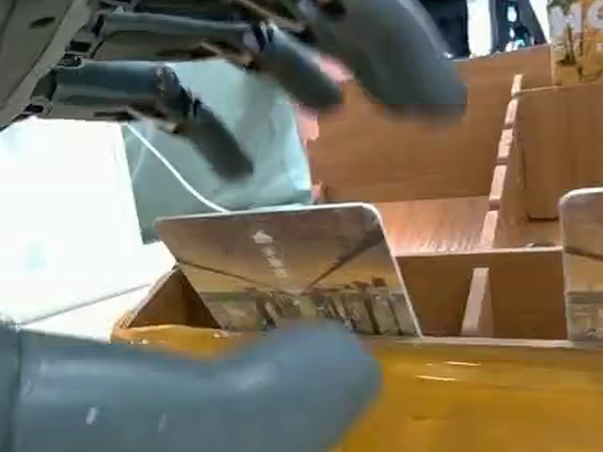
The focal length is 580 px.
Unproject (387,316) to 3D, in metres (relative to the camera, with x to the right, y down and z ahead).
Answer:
(0.018, 0.019, 0.119)

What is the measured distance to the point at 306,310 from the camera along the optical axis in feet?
0.418

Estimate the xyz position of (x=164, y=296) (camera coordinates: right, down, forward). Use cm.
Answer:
(-4.1, 2.1, 17.3)

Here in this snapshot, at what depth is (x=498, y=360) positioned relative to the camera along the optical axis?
10.7 centimetres

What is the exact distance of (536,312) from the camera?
0.430 feet

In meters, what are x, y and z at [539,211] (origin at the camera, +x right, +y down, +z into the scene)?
(0.088, -0.005, 0.210)

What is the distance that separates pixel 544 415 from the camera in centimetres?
10.4

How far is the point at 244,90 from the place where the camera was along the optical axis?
0.788 meters

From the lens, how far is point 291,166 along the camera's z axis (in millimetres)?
863

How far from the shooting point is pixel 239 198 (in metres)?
0.837

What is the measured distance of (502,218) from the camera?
157 mm

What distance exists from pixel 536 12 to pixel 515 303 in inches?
80.13

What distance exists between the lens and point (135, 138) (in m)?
0.743
